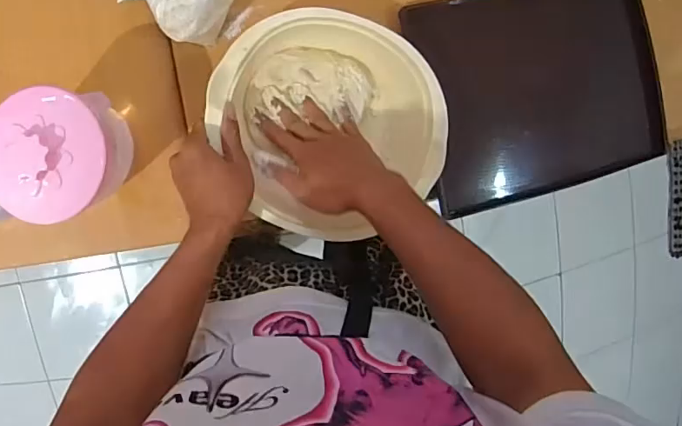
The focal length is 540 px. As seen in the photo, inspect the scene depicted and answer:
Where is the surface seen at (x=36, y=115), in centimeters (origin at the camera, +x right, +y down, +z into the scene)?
(-25.0, -8.0, 38.7)

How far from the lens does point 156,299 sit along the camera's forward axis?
0.404m

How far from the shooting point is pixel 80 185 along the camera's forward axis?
0.407m

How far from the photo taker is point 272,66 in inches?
21.26

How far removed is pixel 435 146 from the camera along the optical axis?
0.537 meters

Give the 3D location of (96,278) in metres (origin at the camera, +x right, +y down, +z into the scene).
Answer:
(-0.638, 0.182, 1.302)

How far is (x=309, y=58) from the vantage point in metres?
0.549

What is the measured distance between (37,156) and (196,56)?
231 millimetres

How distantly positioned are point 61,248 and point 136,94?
0.648ft

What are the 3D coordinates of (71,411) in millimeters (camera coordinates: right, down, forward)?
(-186, 149, 333)

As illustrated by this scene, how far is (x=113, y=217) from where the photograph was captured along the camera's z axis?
54.9cm

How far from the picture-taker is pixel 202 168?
46.9 centimetres

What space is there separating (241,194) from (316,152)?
0.281 feet

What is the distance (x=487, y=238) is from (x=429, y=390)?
3.711 feet

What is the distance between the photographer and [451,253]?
1.396 feet

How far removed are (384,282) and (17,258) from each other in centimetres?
42.8

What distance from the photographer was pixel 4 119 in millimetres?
383
